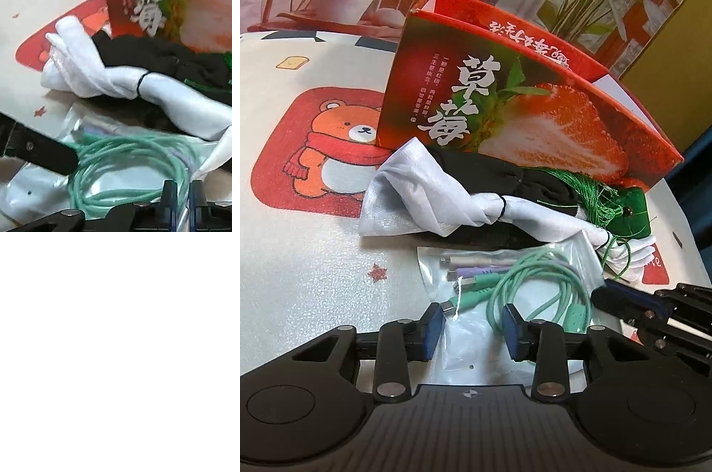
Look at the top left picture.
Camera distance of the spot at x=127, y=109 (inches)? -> 10.0 in
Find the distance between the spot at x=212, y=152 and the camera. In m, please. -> 0.170 m
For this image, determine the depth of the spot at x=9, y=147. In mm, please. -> 149 mm
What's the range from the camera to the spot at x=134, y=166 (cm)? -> 18.3 cm
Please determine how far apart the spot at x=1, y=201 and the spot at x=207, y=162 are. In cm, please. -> 14.5 cm
